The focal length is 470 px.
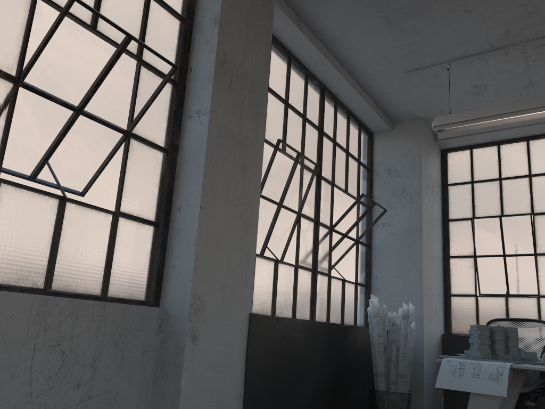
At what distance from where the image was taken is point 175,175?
2.82 m

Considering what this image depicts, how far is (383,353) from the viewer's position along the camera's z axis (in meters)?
3.93

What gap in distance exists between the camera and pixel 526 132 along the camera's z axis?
5319 millimetres

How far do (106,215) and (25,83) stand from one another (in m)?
0.71

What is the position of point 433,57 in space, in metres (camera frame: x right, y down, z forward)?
(1.43, -1.42, 4.20)

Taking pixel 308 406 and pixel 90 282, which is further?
pixel 308 406

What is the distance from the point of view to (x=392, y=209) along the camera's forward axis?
5.25 m

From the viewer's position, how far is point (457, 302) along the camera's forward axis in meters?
5.45

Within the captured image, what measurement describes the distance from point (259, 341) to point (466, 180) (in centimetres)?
385

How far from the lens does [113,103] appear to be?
242 cm

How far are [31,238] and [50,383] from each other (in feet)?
2.08

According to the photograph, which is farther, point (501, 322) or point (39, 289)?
point (501, 322)

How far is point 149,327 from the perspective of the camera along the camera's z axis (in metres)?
2.51

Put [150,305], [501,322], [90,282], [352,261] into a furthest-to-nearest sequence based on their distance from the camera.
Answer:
1. [352,261]
2. [501,322]
3. [150,305]
4. [90,282]

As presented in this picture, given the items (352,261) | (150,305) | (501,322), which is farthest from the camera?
(352,261)

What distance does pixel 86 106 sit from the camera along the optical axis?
2350mm

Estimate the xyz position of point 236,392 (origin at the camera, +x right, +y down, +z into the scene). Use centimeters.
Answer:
(-21, 103, 278)

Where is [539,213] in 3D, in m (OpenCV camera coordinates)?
(2.94, -0.04, 5.18)

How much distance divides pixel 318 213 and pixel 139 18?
7.46 ft

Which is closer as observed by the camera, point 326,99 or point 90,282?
point 90,282

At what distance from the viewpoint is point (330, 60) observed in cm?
423

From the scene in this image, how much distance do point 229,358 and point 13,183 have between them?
4.87ft

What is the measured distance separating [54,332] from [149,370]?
605 millimetres
